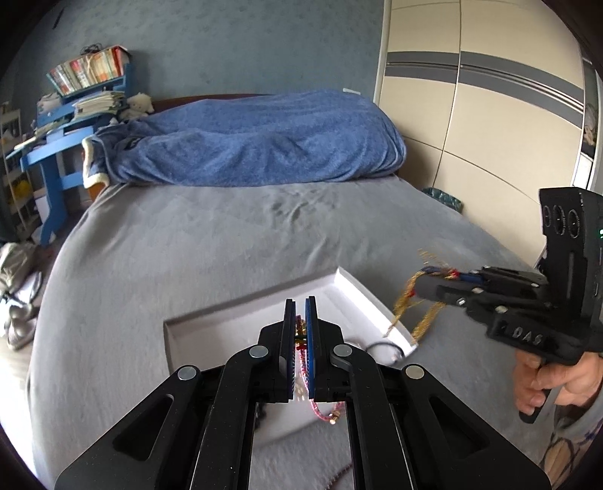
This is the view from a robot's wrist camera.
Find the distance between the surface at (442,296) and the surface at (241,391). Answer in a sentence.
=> Measured in 3D, the distance from the surface at (442,296) to the surface at (241,391) is 14.2 centimeters.
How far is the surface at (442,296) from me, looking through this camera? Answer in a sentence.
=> The z-distance from the camera to the surface at (442,296) is 13.8 centimeters.
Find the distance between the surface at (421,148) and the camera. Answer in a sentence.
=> The camera is separated from the surface at (421,148) by 139.8 centimeters.
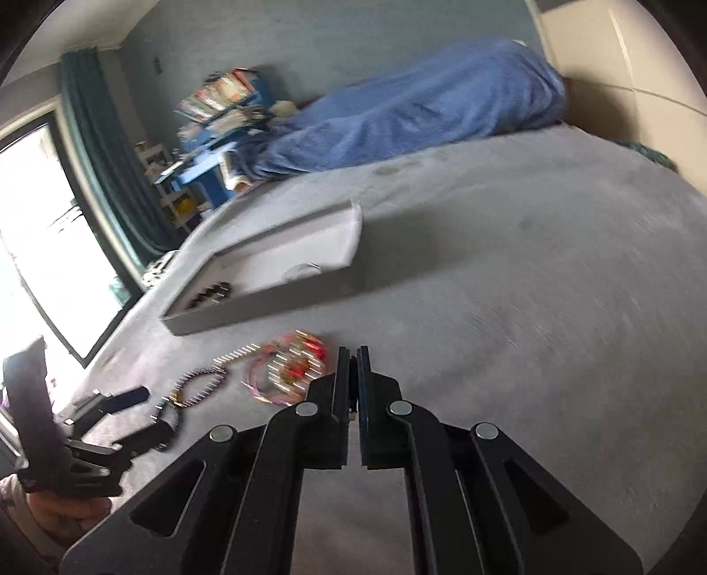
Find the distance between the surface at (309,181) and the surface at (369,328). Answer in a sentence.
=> Measured in 3D, the distance from the surface at (309,181) to the surface at (369,328) is 73.7 centimeters.
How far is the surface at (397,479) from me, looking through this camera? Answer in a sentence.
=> The z-distance from the camera to the surface at (397,479) is 12.0 centimeters.
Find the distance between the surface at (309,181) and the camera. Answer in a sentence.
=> The camera is separated from the surface at (309,181) by 83.5 centimeters.
